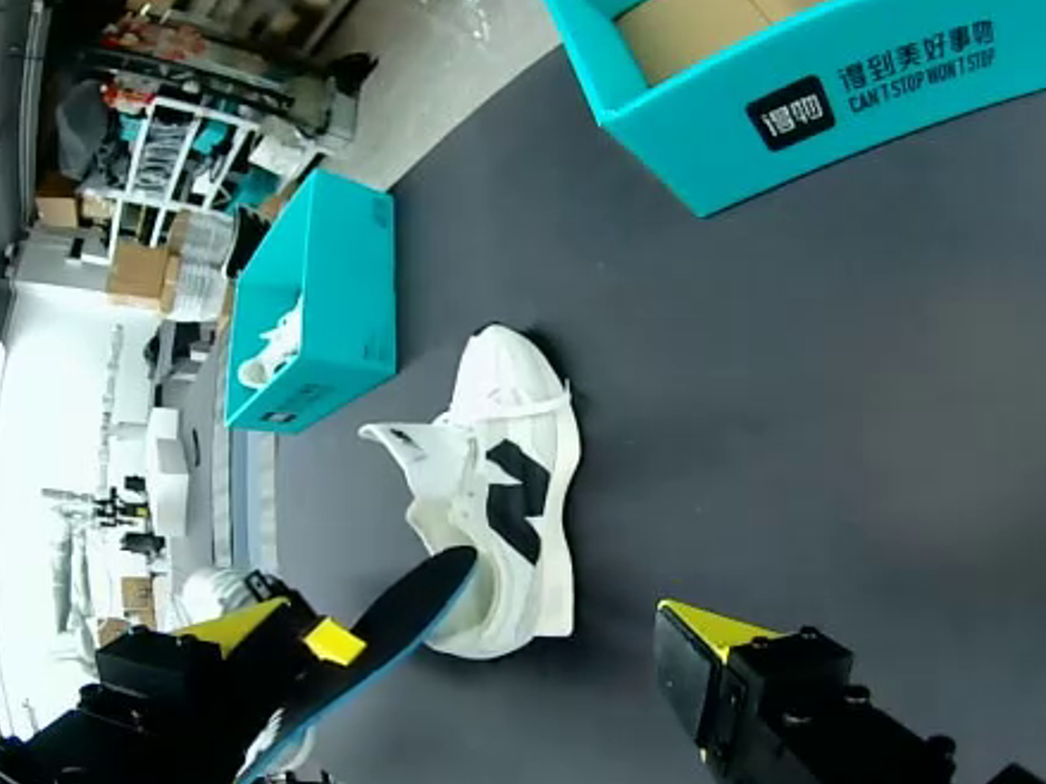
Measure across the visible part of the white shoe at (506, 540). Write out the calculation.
Real size ≈ 23.1 cm
Opposite edges: (455, 383), (537, 634)
Apparent size = √((537 − 455)² + (634 − 383)²) = 264 px
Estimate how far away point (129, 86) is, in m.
2.013
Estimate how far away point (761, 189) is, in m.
0.299
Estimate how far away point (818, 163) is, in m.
0.260
